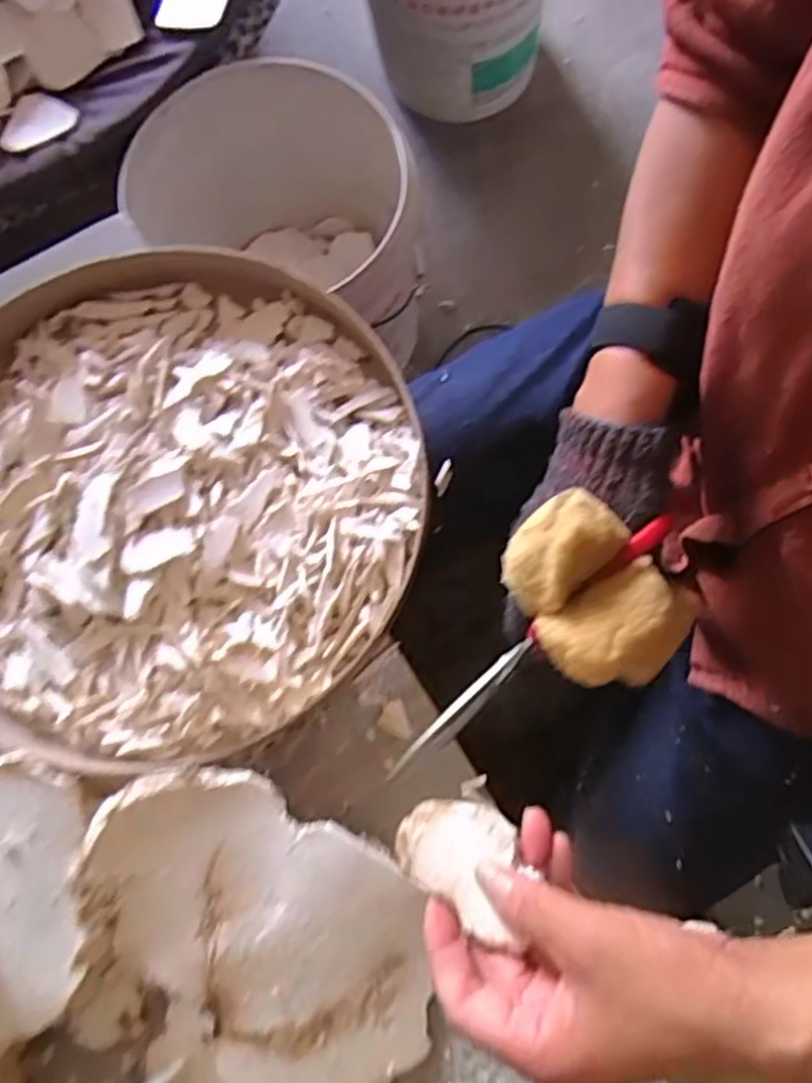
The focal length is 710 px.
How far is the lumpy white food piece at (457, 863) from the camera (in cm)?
31.9
